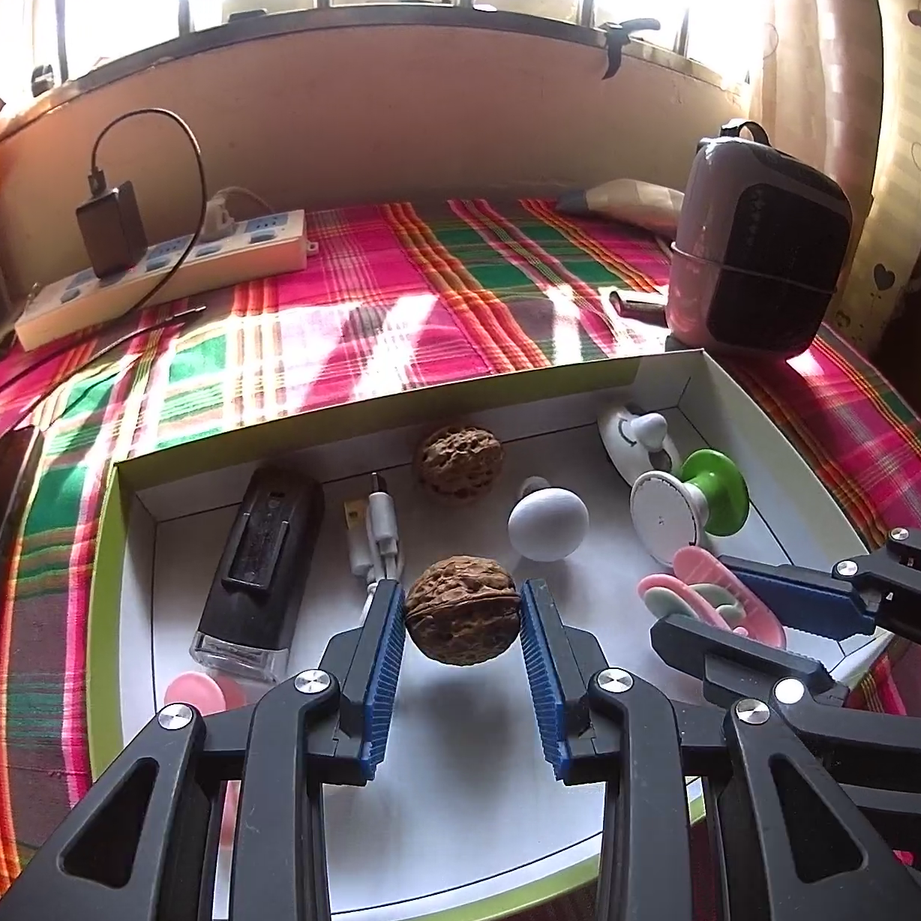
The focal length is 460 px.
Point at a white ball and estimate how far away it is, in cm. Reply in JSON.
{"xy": [550, 522], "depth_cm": 13.7}
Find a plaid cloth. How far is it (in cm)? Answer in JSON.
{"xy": [409, 295], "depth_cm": 26.2}
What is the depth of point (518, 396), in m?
0.166
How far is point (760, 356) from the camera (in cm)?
23.5
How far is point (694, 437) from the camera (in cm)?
19.2
